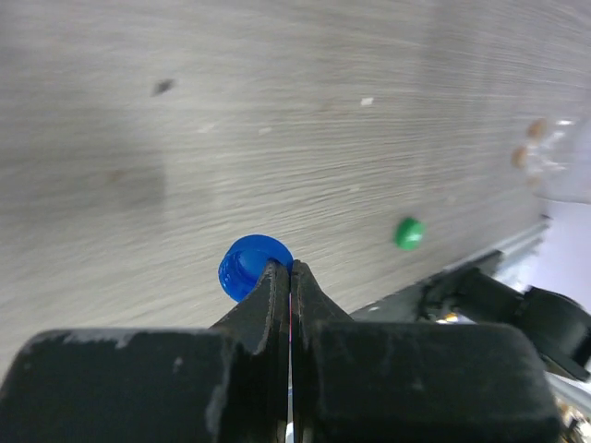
nearer of the surface at [239, 332] and the surface at [311, 136] = surface at [239, 332]
lens-to-surface at [303, 210] distance (inches) = 9.5
the surface at [219, 149] camera depth (inches) = 7.3
the surface at [530, 41] depth estimate (inches) = 13.5
the surface at [303, 210] to the surface at [452, 50] straight line (inches) = 6.7
depth order the surface at [150, 173] vs the surface at [452, 50] - farther = surface at [452, 50]
Distance (the surface at [150, 173], the surface at [530, 41]) (inches) = 14.7
